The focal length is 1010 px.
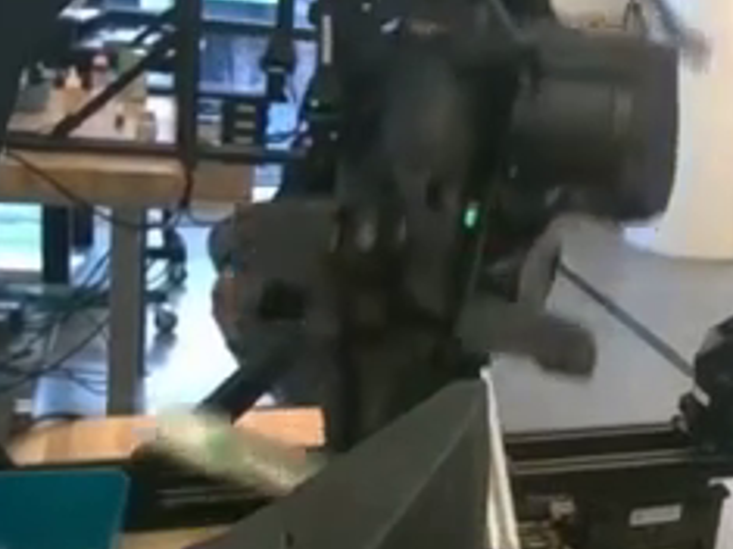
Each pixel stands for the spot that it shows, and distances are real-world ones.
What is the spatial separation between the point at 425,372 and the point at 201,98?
193.3 centimetres

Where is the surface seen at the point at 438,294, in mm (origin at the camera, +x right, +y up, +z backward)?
(31, -8, -426)

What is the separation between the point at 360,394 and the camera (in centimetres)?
44.2

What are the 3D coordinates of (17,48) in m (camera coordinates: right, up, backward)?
(-0.179, 0.120, -0.589)

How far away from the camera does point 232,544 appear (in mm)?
71

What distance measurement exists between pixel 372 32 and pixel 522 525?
478 mm

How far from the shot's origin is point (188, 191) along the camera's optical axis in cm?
204.8

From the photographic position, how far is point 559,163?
423 millimetres

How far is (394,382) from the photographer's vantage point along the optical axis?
436 millimetres

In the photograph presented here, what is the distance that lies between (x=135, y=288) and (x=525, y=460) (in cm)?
142.3

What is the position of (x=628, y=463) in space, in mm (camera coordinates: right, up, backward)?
(209, -152, -791)

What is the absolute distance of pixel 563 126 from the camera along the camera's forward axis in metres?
0.418

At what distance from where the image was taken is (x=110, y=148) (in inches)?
83.13

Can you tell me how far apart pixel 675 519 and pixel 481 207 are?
475 millimetres

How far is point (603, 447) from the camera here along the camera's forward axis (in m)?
0.816

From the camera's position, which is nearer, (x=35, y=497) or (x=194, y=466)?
(x=35, y=497)

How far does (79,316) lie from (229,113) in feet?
2.970

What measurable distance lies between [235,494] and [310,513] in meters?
0.681

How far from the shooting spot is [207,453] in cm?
72.4
